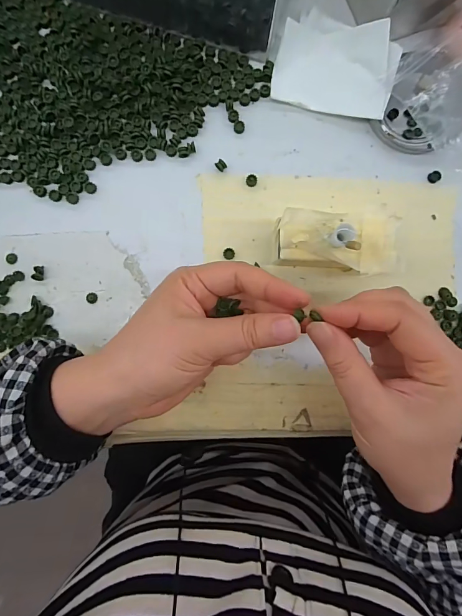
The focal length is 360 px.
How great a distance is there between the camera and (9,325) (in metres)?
0.27

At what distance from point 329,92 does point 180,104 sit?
116 mm

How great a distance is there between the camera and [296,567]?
0.22m

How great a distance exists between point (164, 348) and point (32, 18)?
0.29 m

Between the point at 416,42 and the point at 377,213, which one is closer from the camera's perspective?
the point at 377,213

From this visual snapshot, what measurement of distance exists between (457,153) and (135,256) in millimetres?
263

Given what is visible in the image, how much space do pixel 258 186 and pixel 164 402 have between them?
17.3 centimetres

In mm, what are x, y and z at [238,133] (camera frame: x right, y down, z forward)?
(6, -139, 272)

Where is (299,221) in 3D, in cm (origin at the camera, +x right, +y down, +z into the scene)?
(4.6, -5.9, 23.5)

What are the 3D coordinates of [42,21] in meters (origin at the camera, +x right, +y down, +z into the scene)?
(-0.150, -0.229, 0.268)

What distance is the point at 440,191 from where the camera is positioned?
26.9 centimetres

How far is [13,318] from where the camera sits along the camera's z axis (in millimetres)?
263

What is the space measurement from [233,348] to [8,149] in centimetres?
23.7

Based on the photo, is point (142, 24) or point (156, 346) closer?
point (156, 346)

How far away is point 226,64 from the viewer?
267mm

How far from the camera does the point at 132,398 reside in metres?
0.20

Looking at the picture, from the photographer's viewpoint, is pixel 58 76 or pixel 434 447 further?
pixel 58 76

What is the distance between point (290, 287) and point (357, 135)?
0.527ft

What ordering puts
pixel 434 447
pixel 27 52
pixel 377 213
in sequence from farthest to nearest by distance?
pixel 27 52 > pixel 377 213 > pixel 434 447

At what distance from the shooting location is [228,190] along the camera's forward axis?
0.890 ft

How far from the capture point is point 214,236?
27.1 cm

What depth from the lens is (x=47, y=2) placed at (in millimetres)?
267

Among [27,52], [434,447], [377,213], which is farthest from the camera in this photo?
[27,52]
